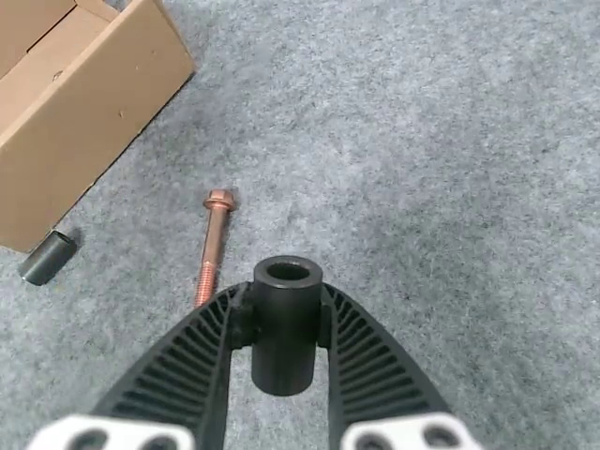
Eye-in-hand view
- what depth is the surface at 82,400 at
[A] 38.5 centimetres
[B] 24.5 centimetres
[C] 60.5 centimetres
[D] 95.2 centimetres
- B
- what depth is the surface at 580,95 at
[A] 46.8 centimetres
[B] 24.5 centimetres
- B
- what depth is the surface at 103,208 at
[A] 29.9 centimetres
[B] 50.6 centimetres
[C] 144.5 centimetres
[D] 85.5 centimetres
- A
